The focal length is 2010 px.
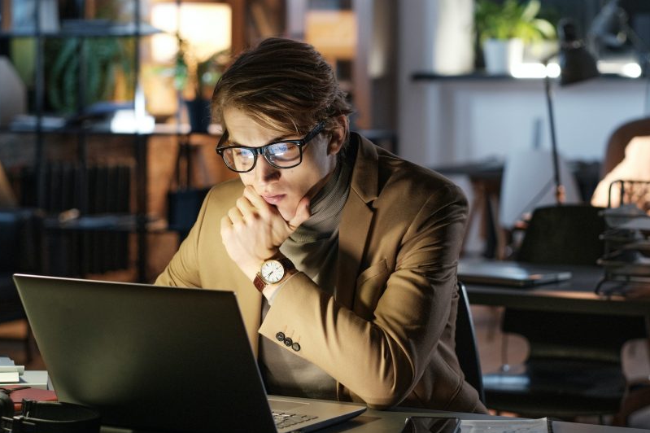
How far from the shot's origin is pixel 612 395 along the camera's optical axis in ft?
15.4

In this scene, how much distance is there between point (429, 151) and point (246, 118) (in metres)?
11.4

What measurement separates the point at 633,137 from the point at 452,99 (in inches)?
249

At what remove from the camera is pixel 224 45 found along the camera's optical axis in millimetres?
13307

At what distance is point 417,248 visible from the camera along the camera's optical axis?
117 inches

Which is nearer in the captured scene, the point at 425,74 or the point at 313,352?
the point at 313,352

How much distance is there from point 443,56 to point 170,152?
2.63 m

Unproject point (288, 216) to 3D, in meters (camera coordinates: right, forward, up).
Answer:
(-0.06, 3.03, 0.00)

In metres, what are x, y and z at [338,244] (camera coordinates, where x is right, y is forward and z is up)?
(0.02, 3.06, -0.04)

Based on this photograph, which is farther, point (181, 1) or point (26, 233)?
point (181, 1)

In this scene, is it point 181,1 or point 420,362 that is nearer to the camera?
point 420,362

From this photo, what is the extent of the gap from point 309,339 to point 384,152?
641 millimetres

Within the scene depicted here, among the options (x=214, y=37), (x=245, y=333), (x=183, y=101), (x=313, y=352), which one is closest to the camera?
(x=245, y=333)

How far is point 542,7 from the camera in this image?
580 inches

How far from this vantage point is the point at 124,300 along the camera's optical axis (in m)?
2.25

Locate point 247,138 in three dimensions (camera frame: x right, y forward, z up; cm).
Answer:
(-11, 291, 11)

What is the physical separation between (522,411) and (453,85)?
9.74 metres

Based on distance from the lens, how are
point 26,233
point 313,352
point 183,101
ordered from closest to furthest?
point 313,352 < point 26,233 < point 183,101

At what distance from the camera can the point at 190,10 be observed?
511 inches

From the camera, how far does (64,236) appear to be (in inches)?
411

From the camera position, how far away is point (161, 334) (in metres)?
2.24

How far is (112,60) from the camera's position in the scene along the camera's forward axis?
11352 millimetres

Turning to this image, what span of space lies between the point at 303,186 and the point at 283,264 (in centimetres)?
25
